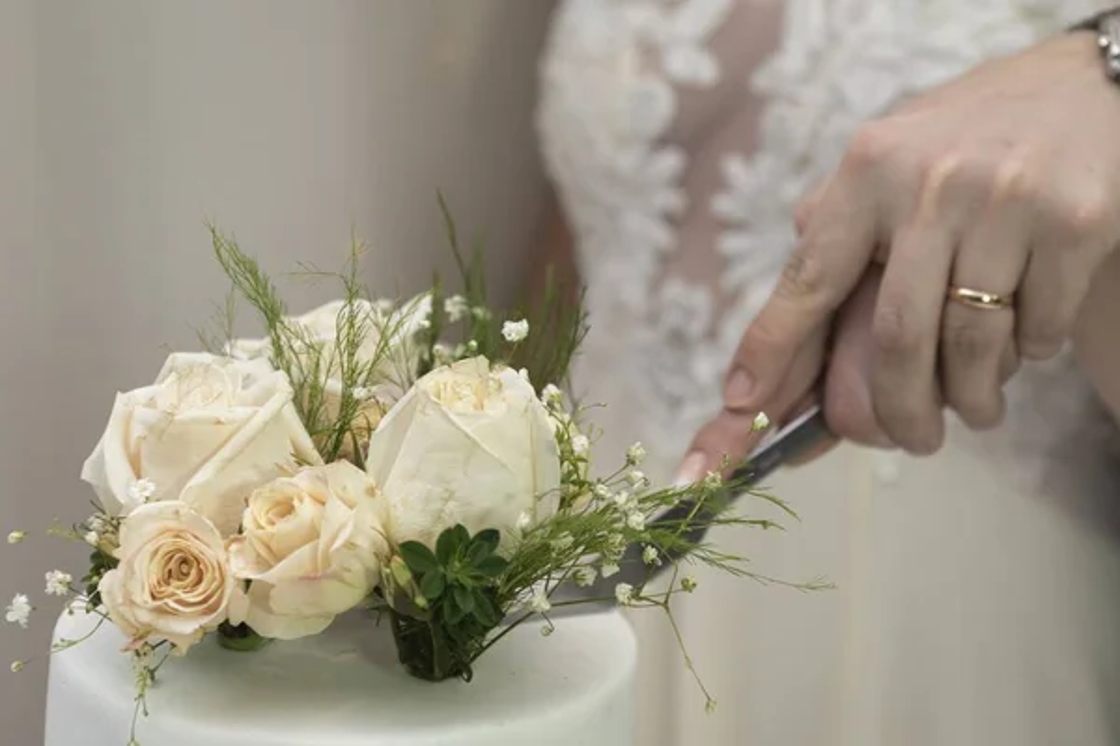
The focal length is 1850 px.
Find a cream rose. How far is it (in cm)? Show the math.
Position in the image: (200, 439)
Edges: (83, 472), (295, 413)
Apparent size = sqrt((295 - 83)**2 + (472 - 413)**2) = 220 px
Real size ~ 5.7 cm
Distance = focal length * real size / apparent size = 1850 * 5.7 / 220 = 47.9 cm
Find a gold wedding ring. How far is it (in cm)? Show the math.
Position in the image: (980, 299)
Edges: (949, 293), (1014, 303)
Apparent size = sqrt((1014 - 949)**2 + (303 - 293)**2) = 66 px
Real size ~ 2.1 cm
Distance = focal length * real size / apparent size = 1850 * 2.1 / 66 = 58.9 cm
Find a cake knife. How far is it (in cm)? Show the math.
Position in the image: (751, 476)
Edges: (549, 614), (822, 416)
Apparent size = sqrt((822 - 549)**2 + (614 - 416)**2) = 337 px
Real size ~ 10.9 cm
Distance = focal length * real size / apparent size = 1850 * 10.9 / 337 = 59.8 cm
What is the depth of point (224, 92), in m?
0.799
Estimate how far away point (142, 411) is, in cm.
47.9
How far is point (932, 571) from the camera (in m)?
0.778
